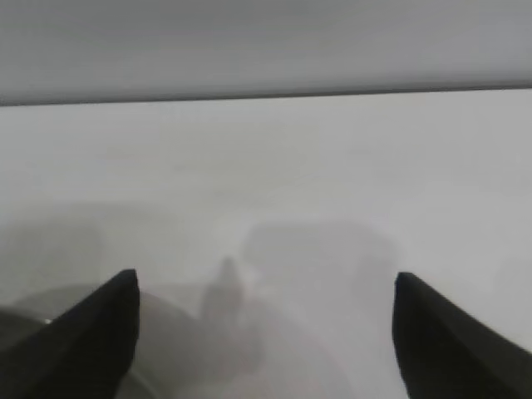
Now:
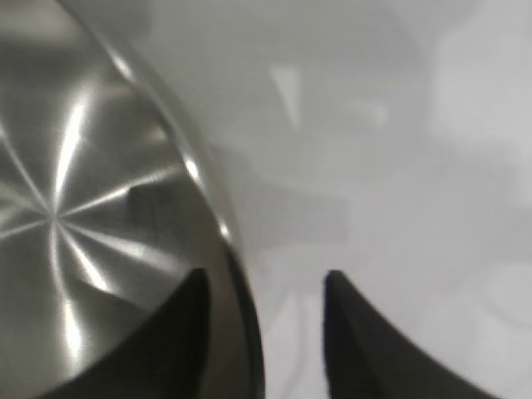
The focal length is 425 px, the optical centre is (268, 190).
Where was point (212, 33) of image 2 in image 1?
[204, 220]
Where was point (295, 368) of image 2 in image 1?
out of view
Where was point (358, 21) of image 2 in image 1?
[298, 212]
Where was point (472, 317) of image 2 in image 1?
out of view
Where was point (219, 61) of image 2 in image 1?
[208, 237]
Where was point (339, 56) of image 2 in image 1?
[288, 233]
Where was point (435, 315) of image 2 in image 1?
out of view
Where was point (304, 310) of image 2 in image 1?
out of view
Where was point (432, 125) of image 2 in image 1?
[352, 277]
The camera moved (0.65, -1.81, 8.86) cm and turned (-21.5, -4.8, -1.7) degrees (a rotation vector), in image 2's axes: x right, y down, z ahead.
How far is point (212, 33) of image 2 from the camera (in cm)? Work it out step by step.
In image 1: (204, 220)
Lens distortion: small
Without the rotation = (204, 220) rotated by (21.5, 4.8, 1.7) degrees = (240, 55)
Parallax in x = 240 - 212 = 28 px
Pixels from centre = 240 - 268 = -28 px
Depth = (focal length * move right - pixels from centre * move ahead) / parallax = (425 * 0.65 - (-28) * 8.86) / 28 = (276.25 - (-248.08)) / 28 = 524.33 / 28 = 18.7 cm
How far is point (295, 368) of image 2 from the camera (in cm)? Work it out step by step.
In image 1: out of view, so can't triangulate
Estimated depth ≈ 22.8 cm
